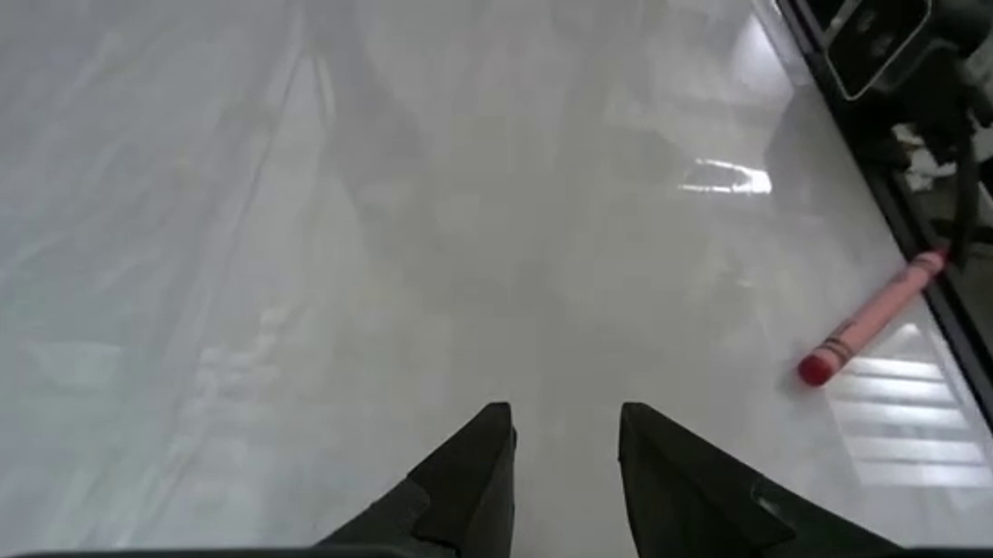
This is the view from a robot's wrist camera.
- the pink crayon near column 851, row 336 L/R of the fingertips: right
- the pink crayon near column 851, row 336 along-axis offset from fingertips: 0.07 m
